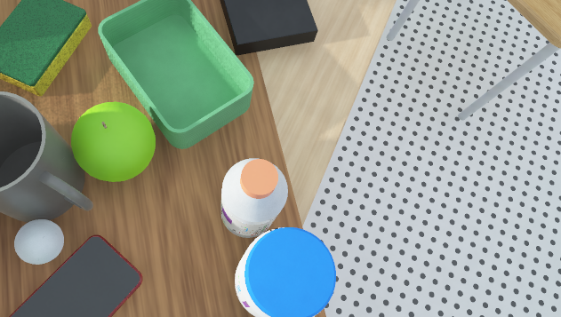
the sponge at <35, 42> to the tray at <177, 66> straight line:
157 millimeters
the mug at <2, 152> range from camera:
416 millimeters
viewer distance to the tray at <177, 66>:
495 millimeters
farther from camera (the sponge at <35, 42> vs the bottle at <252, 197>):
the sponge
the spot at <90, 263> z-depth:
404 millimeters
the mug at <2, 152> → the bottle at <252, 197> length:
278 millimeters
